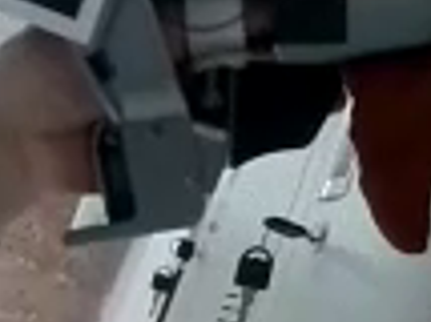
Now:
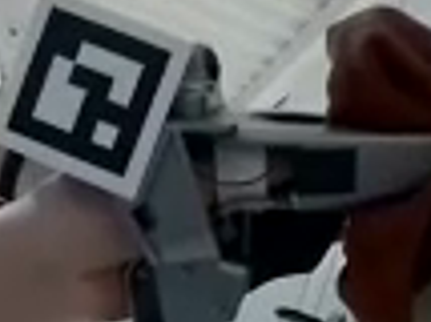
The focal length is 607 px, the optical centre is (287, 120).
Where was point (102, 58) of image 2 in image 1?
moved
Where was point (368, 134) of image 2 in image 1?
moved
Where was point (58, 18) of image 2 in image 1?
moved
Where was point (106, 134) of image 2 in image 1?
moved
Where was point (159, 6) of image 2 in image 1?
out of view
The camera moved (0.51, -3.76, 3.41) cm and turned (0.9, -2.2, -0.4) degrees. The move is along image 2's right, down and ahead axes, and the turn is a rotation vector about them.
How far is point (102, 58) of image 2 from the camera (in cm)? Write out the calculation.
Match in image 1: it moved, so can't triangulate
Depth by eye ≈ 22.6 cm
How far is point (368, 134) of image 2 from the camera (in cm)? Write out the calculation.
Match in image 1: it moved, so can't triangulate
Depth by eye ≈ 26.1 cm
